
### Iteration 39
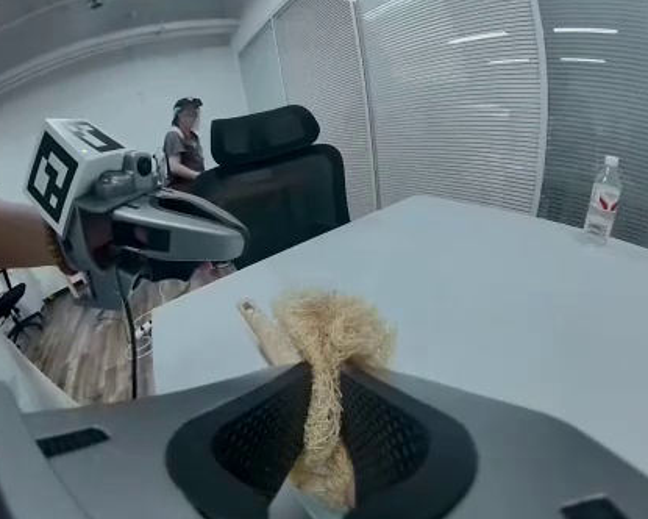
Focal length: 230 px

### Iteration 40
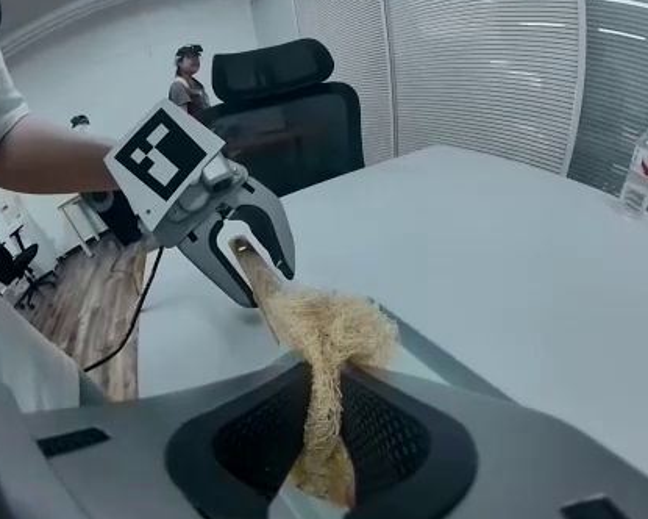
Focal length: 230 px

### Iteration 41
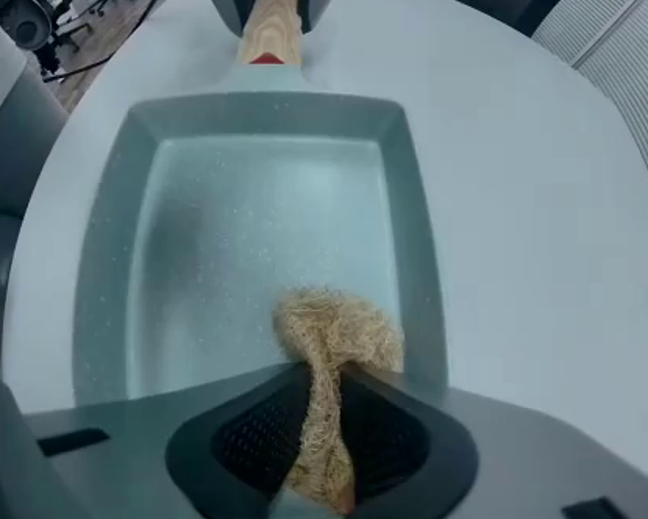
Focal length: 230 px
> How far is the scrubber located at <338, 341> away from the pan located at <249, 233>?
approximately 2.7 inches
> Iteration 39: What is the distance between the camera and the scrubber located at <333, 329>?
approximately 4.4 inches
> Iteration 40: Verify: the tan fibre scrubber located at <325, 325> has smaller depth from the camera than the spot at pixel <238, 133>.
yes
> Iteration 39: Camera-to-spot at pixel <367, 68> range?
approximately 45.5 inches
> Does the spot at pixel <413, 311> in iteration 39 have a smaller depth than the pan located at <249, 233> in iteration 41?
no
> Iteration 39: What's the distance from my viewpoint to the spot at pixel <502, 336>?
approximately 9.6 inches
